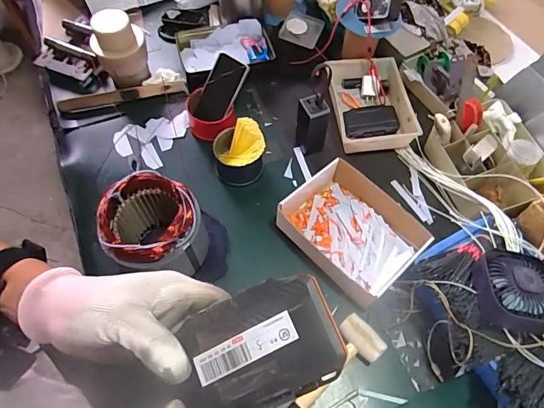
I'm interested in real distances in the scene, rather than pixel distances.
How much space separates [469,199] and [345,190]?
0.244 meters

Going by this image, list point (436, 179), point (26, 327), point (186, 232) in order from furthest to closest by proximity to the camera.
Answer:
point (436, 179)
point (186, 232)
point (26, 327)

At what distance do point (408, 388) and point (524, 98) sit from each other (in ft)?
2.132

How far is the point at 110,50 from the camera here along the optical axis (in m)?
0.889

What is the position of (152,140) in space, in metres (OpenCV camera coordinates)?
(-0.268, -0.143, 0.907)

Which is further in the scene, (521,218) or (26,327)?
(521,218)

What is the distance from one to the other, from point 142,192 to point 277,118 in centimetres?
40.4

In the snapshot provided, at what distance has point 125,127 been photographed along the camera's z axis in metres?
0.917

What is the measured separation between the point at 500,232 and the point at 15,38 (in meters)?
2.417

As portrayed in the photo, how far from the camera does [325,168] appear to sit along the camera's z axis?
0.788 meters

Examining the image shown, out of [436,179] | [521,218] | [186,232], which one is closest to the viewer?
[186,232]

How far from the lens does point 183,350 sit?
0.281 meters

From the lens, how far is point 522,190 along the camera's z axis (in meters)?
0.754

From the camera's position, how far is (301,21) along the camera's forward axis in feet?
3.390

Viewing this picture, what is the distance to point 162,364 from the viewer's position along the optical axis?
27.2 centimetres

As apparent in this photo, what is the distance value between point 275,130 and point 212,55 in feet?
0.830

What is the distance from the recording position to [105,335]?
27.6 centimetres

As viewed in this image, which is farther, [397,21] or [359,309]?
[397,21]

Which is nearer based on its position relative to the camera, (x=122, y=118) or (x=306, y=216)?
(x=306, y=216)

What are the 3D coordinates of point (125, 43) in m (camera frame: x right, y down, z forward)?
(-0.318, -0.349, 0.879)

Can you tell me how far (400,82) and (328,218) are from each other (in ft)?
1.339

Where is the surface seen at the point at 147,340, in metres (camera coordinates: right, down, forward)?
(-0.084, 0.092, 0.272)

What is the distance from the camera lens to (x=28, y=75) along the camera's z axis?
205.3cm
